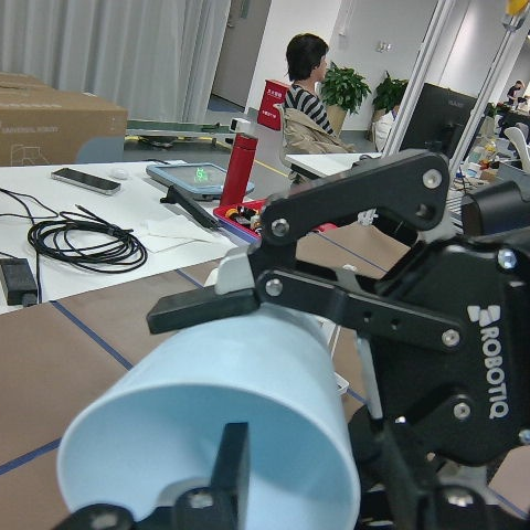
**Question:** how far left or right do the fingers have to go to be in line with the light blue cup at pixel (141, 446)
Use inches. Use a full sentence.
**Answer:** The lateral offset of the light blue cup from the gripper fingertips is 2.4 inches left.

